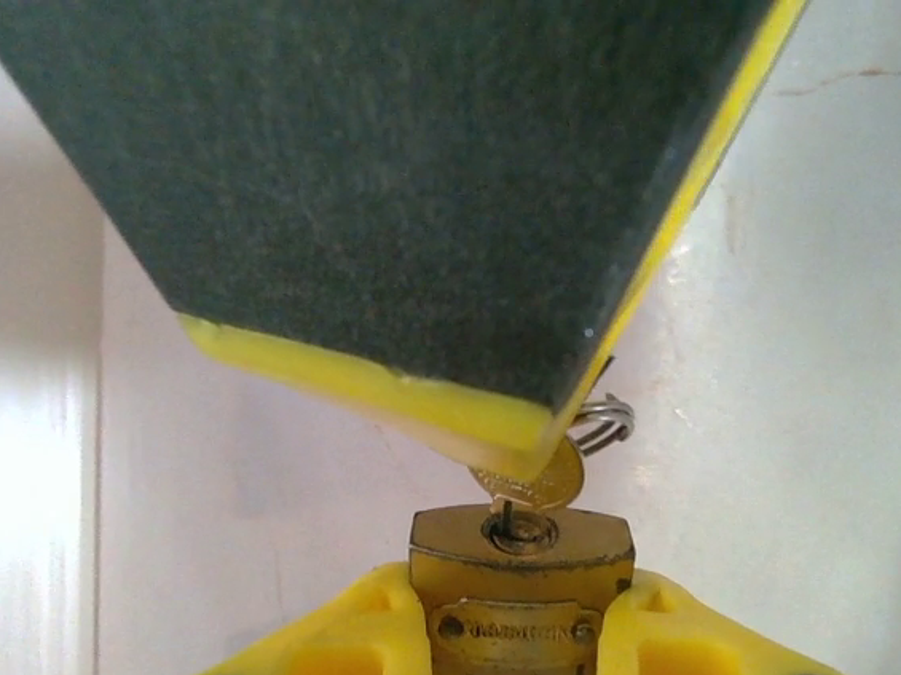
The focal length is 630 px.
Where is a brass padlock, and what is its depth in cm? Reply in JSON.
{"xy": [519, 594], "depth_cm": 7.8}
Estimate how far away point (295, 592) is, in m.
0.290
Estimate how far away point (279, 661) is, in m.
0.068
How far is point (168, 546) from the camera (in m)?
0.396
